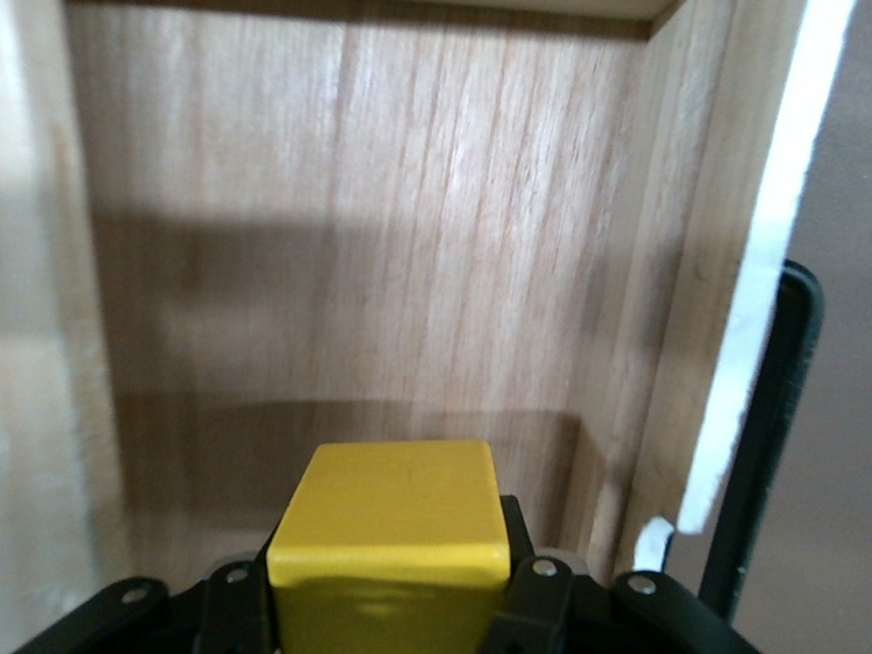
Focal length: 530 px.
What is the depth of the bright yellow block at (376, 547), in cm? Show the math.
True span ≈ 5.2 cm
Opposite edges: (270, 547), (507, 547)
Apparent span = 507 - 270 = 237 px
Depth = focal length × true span / apparent span = 530 × 5.2 / 237 = 11.6 cm
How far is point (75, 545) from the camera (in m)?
0.126
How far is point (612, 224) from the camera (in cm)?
18.0
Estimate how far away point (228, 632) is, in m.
0.088
